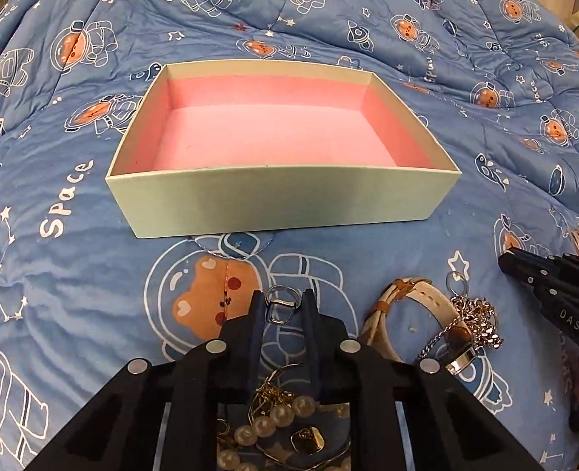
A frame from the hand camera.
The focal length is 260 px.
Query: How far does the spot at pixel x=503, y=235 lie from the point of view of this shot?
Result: Roughly 18.4 cm.
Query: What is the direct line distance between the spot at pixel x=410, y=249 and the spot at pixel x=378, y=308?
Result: Roughly 6.0 cm in a straight line.
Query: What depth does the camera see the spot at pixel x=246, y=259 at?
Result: The spot at pixel x=246, y=259 sits about 14.0 cm away.
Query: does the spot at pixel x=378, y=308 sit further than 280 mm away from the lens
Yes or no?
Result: no
